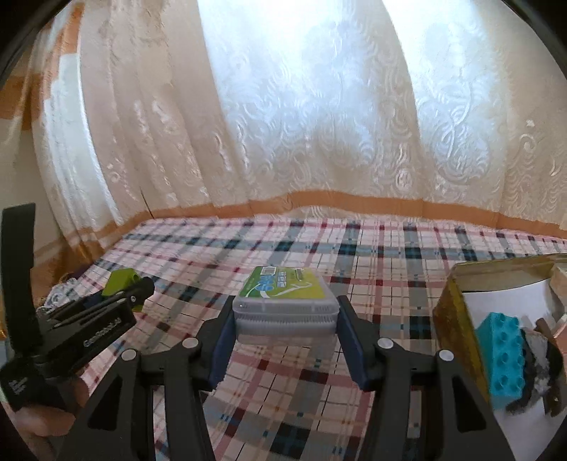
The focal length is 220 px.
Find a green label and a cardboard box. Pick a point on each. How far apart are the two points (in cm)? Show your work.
Green label: at (286, 283), depth: about 12.3 cm
Cardboard box: at (457, 305), depth: about 11.3 cm
Difference across the image: about 12.1 cm
Depth difference = 12.3 - 11.3 = 1.0 cm
Total distance = sqrt(difference across the image^2 + depth difference^2) = sqrt(12.1^2 + 1.0^2) = 12.1 cm
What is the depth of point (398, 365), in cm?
6.0
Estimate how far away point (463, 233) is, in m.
0.239
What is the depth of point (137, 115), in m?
0.315
